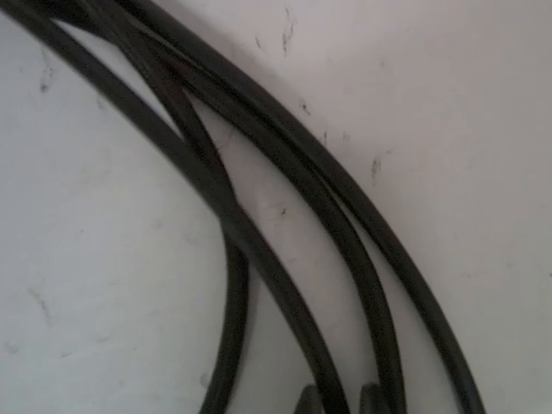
Q: Depth reading at the surface at <400, 358>? Use cm. Tell me briefly.
A: Somewhere near 9.9 centimeters.
Q: From where this photo was taken, how far away is the surface at <477, 264>? Use cm. Tell me briefly.
A: 9.9 centimeters from the camera.
Q: Estimate how far from the lens the surface at <141, 46> is. Use cm. Answer in a sentence.
A: It's 10.4 centimeters away.
Q: Estimate how far the surface at <477, 264> lies from the surface at <160, 49> in the physical scene. Use cm. Tell me briefly.
A: Somewhere around 10.5 centimeters.
Q: If I'm looking through this camera, how far away is the surface at <160, 49>? Use cm. Tell me briefly.
A: Estimated at 10.7 centimeters.
Q: Find the real distance, not the image one, between the surface at <400, 358> and the surface at <132, 231>. Use cm. Answer in a sentence.
A: I get 8.0 centimeters.
